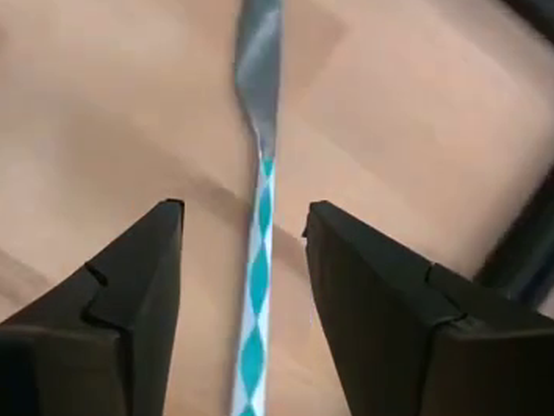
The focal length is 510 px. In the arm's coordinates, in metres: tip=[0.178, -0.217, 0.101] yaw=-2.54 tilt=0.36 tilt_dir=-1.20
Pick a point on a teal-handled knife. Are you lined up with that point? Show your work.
Teal-handled knife: pixel (257, 68)
Going straight down, the gripper lands at: (210, 183)
Gap right in the image: about 0.020 m
Gap up in the image: about 0.049 m
Image right, in the arm's axes = (cos(yaw), sin(yaw)) = (cos(-2.54), sin(-2.54)) = (-0.824, -0.566)
Image up, in the arm's axes = (-sin(yaw), cos(yaw)) = (0.566, -0.824)
Move = gap right * image right + gap up * image up = 0.020 * (-0.824, -0.566) + 0.049 * (0.566, -0.824) = (0.011, -0.052) m
New position = tip + move = (0.178, -0.217) + (0.011, -0.052) = (0.189, -0.269) m
Distance to move = sqrt(0.011^2 + (-0.052)^2) = 0.053 m
Lined up (within 0.02 m)? 0.053 >= 0.02, so no
